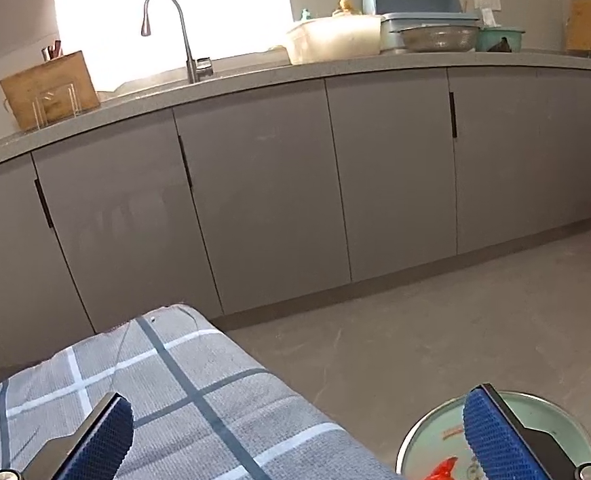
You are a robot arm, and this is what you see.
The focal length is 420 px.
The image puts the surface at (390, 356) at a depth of 1108 mm.
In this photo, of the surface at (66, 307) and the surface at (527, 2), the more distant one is the surface at (527, 2).
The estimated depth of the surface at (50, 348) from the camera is 1190 mm.
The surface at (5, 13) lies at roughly 1242 mm from the camera.
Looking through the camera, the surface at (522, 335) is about 1070 mm away.
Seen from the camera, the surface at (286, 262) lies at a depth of 1283 mm.
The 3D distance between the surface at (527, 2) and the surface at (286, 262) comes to 1881 mm.
